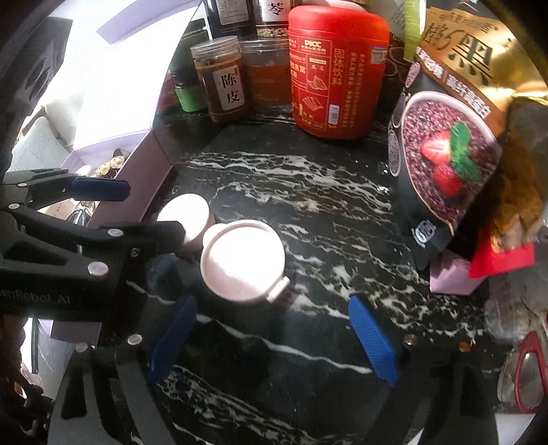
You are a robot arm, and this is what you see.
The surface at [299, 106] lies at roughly 7.8 inches from the camera.
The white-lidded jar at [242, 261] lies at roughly 5.6 inches from the camera.
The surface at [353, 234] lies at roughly 6.4 inches from the camera.
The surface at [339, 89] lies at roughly 6.1 inches from the camera.
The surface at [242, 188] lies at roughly 7.7 inches from the camera.
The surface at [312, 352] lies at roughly 5.0 inches from the camera.
